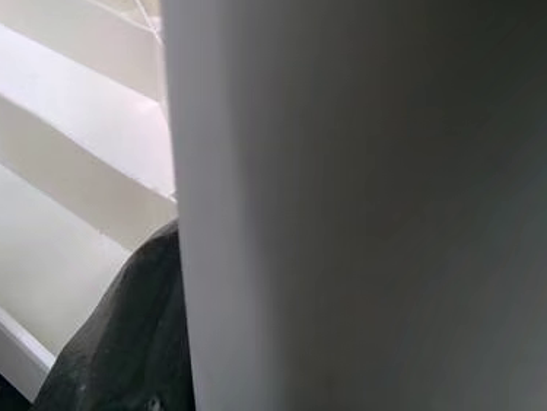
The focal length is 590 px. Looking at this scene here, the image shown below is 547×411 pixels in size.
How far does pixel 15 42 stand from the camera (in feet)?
0.813

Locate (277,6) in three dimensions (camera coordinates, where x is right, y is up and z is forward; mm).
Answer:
(0, 16, 47)

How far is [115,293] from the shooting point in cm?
6.7

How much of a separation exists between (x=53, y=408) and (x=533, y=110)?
5.2 centimetres

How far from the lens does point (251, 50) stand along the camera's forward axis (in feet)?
0.163

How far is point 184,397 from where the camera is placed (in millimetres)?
60

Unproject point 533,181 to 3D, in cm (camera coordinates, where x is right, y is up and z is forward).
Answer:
(2.2, 0.2, 4.9)

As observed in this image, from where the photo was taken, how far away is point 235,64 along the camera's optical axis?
0.051 meters

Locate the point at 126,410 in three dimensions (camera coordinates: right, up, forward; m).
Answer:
(-0.014, -0.019, 0.057)

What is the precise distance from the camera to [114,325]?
6.3 centimetres

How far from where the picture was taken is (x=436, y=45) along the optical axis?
45mm

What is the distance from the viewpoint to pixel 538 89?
0.045m

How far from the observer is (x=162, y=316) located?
0.064 metres

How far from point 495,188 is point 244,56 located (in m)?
0.024
